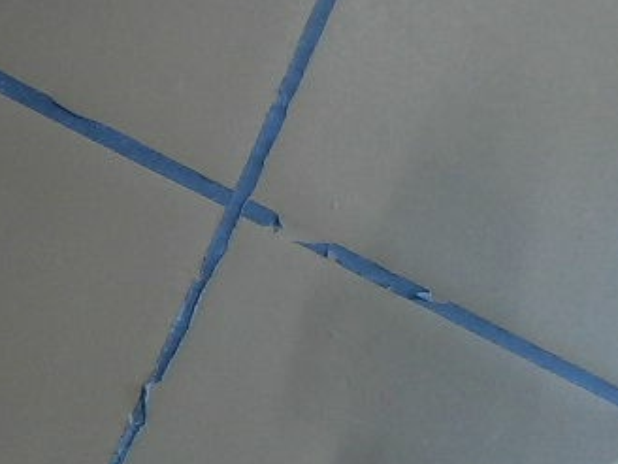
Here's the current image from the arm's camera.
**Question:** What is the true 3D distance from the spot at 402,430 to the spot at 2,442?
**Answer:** 22.0 cm

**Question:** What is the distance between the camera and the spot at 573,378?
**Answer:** 54.5 cm

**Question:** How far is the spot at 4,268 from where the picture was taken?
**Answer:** 41.9 cm

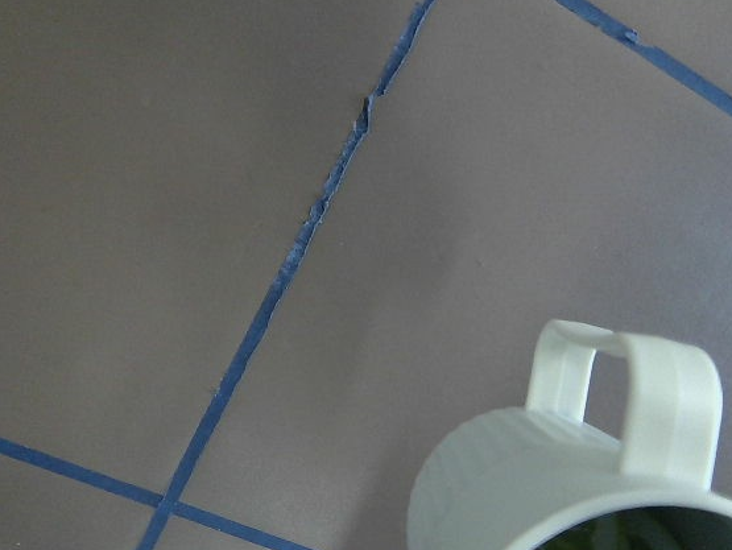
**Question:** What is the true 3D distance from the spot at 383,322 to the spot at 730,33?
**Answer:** 28.4 cm

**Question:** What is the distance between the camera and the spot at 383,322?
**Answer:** 39.2 cm

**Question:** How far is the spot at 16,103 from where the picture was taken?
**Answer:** 33.6 cm

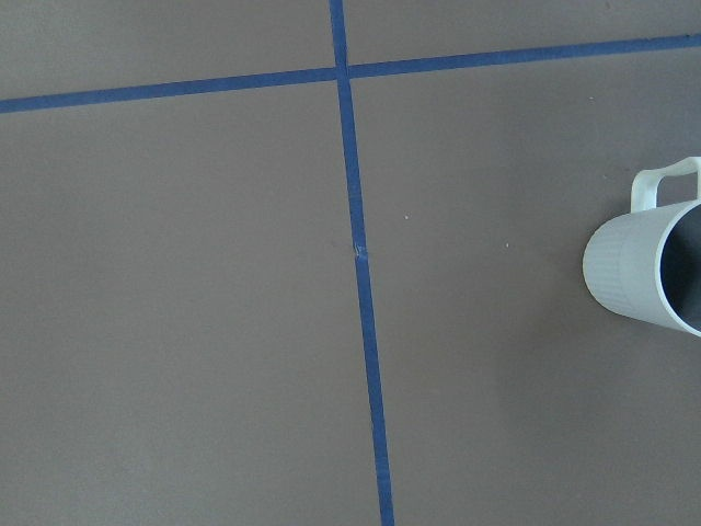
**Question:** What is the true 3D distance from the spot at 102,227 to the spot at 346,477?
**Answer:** 26.2 cm

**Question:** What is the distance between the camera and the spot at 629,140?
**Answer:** 38.6 cm

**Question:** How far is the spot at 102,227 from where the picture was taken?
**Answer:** 38.0 cm

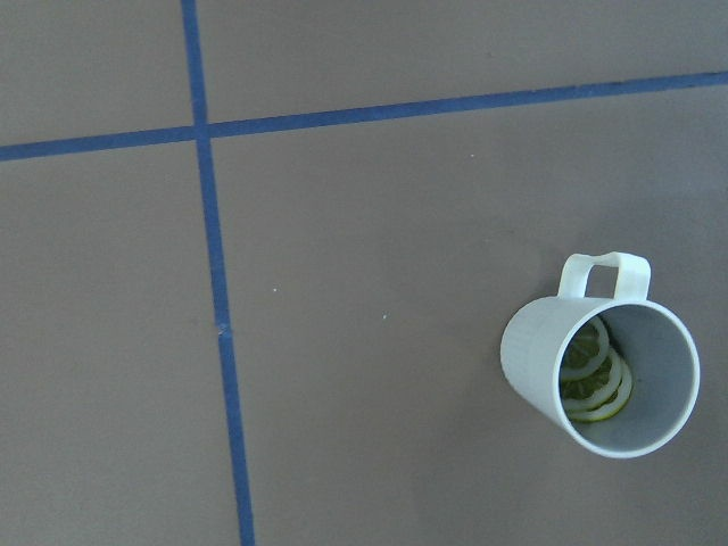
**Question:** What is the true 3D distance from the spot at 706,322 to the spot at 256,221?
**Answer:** 33.5 cm

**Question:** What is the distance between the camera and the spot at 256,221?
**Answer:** 36.5 cm

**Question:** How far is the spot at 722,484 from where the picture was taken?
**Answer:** 38.9 cm

